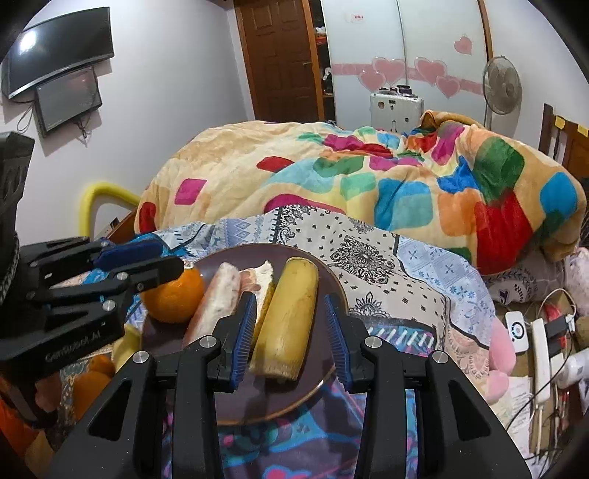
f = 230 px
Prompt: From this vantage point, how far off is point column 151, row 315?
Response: About 181 mm.

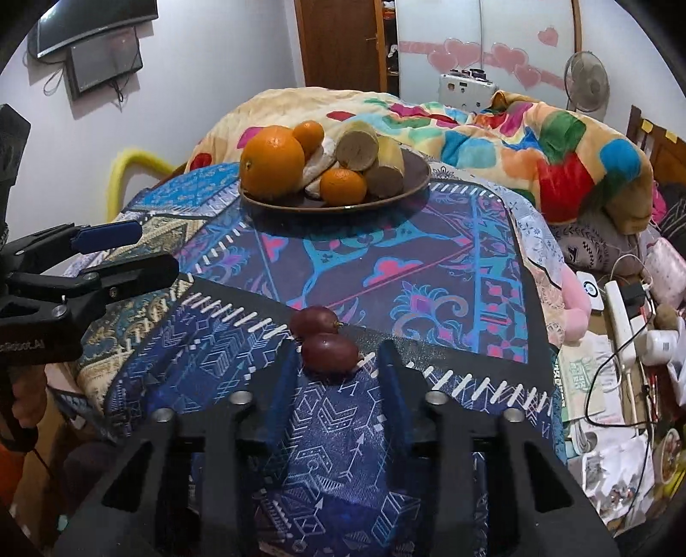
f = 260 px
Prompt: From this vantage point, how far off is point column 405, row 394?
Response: About 80 mm.

